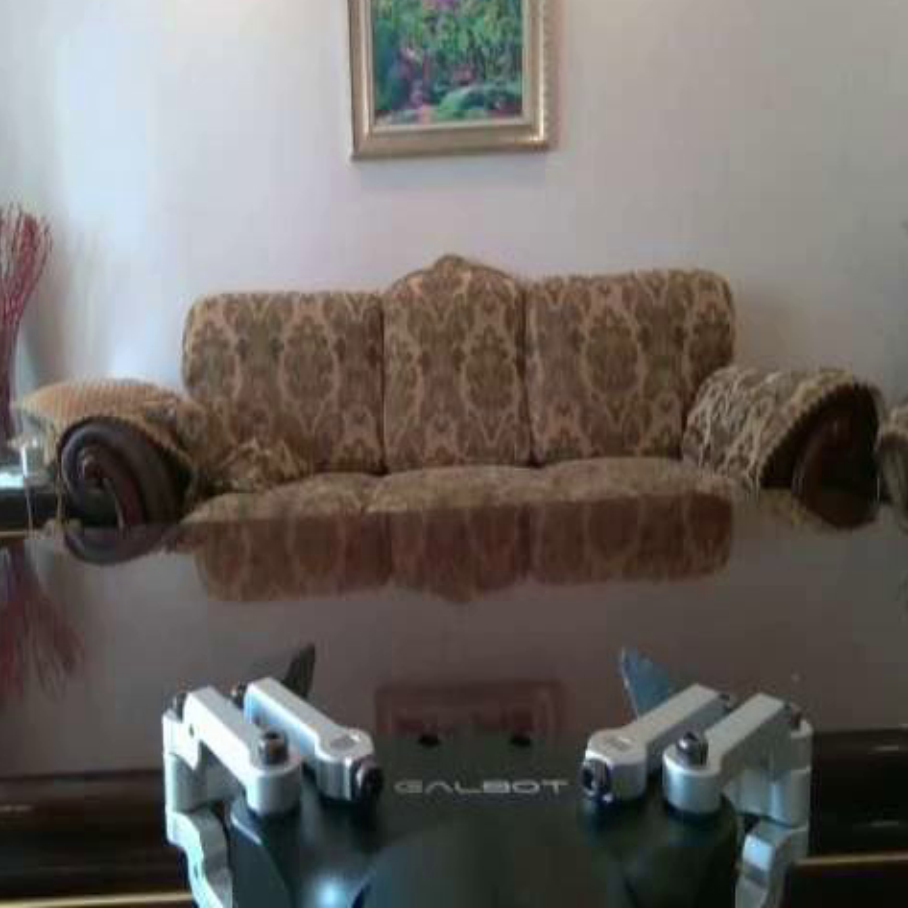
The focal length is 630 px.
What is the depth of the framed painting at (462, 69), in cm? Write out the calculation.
Physical span: about 78.9 cm
Edges: (352, 72), (548, 68)
Span in the image = sqrt((548 - 352)^2 + (72 - 68)^2) = 196 px
Distance = focal length * physical span / span in the image = 630 * 78.9 / 196 = 253.6 cm
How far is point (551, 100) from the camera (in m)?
2.54
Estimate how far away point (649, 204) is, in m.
2.56
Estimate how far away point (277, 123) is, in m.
2.57
